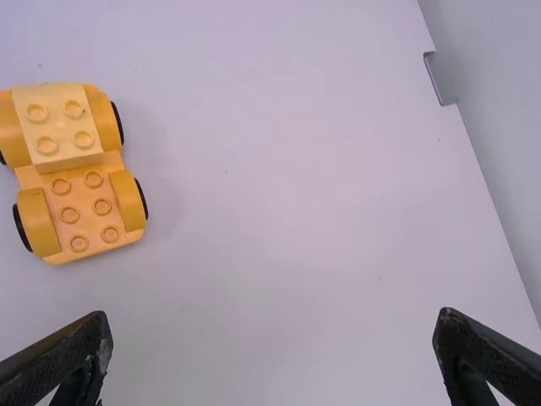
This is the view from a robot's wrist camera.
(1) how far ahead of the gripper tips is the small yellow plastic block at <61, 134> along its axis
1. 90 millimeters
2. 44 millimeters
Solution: 1.
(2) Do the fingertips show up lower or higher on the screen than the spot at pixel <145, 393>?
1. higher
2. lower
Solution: 1.
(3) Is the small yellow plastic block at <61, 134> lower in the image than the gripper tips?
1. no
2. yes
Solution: 1.
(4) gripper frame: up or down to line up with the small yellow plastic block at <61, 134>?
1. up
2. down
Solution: 1.
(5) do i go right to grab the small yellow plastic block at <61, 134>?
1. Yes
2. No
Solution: 2.
